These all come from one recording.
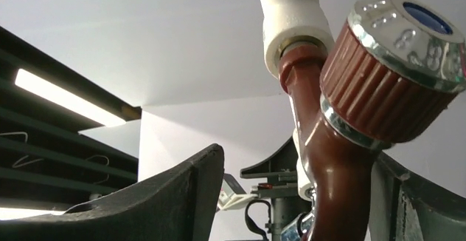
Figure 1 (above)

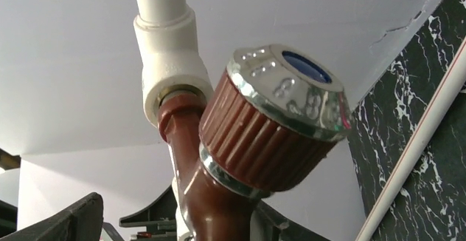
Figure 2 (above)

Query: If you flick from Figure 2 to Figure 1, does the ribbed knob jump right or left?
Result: right
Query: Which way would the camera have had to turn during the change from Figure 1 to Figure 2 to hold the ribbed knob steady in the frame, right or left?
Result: left
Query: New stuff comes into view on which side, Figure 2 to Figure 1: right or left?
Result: left
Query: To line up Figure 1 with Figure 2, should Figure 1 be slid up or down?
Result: down
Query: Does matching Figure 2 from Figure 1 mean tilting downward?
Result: no
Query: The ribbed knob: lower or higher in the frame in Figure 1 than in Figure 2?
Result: higher
